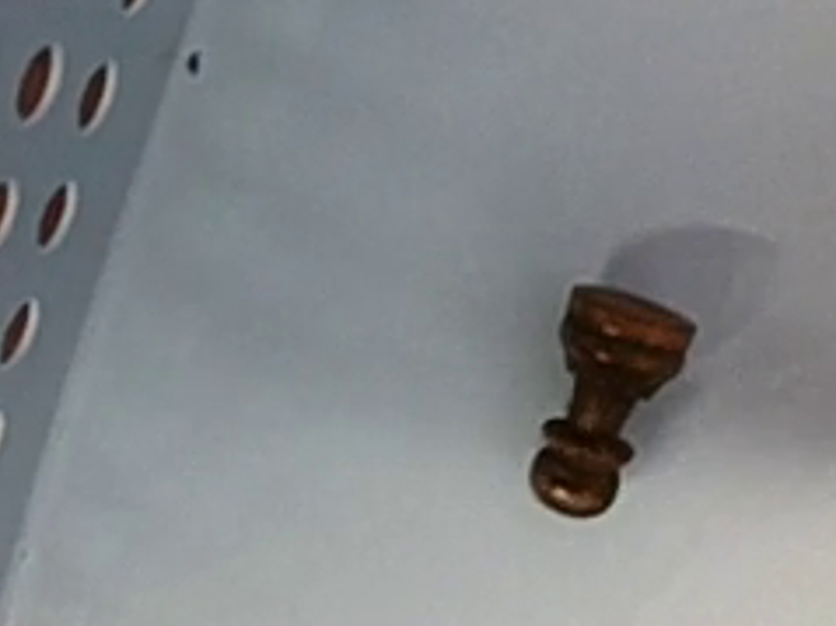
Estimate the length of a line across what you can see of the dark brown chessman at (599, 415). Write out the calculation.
Physical span ≈ 2.8 cm
Opposite edges: (567, 511), (638, 299)
Span in the image = √((638 − 567)² + (511 − 299)²) = 224 px
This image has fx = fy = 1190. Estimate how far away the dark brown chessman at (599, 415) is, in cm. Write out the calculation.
Distance from the camera = focal length × physical span / span in the image = 1190 × 2.8 / 224 = 14.9 cm
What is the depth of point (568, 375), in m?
0.150
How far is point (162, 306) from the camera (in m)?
0.157
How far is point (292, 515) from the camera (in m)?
0.155
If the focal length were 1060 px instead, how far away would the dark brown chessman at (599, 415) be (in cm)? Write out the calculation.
Distance from the camera = focal length × physical span / span in the image = 1060 × 2.8 / 224 = 13.2 cm
